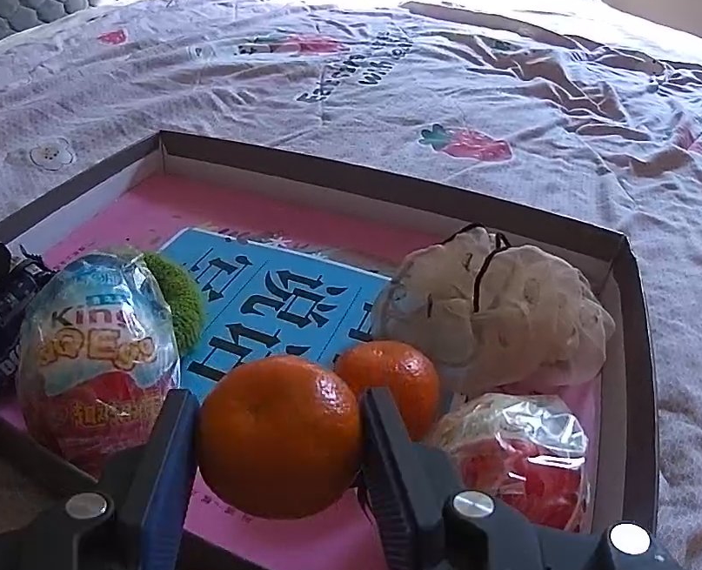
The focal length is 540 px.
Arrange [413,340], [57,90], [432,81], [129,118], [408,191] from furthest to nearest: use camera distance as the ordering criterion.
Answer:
[432,81], [57,90], [129,118], [408,191], [413,340]

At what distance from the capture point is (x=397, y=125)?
42.5 centimetres

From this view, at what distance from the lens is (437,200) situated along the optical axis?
0.968 ft

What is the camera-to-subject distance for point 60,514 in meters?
0.066

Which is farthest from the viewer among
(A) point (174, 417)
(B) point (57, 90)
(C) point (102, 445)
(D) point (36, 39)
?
(D) point (36, 39)

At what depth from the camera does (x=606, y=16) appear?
1.071 meters

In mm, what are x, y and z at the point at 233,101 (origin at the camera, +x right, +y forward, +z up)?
(-100, 439, 160)

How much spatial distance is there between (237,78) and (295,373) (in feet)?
1.413

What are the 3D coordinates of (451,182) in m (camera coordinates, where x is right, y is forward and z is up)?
(0.070, 0.359, 0.070)

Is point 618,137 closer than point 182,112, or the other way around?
point 182,112

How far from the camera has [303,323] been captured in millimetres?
233

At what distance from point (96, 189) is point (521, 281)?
0.244 meters

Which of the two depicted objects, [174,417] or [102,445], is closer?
[174,417]

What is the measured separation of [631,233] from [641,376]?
0.177m

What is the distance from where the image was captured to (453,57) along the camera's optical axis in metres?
0.587

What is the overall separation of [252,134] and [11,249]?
0.214m

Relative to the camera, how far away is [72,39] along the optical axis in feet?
1.887

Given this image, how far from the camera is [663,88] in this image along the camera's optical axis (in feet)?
1.996

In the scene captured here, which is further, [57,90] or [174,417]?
[57,90]

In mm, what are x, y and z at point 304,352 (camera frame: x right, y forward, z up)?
(-19, 218, -28)

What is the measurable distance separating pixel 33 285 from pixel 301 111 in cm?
30.4

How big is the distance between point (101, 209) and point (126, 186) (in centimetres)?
2.6

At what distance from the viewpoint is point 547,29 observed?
729 millimetres
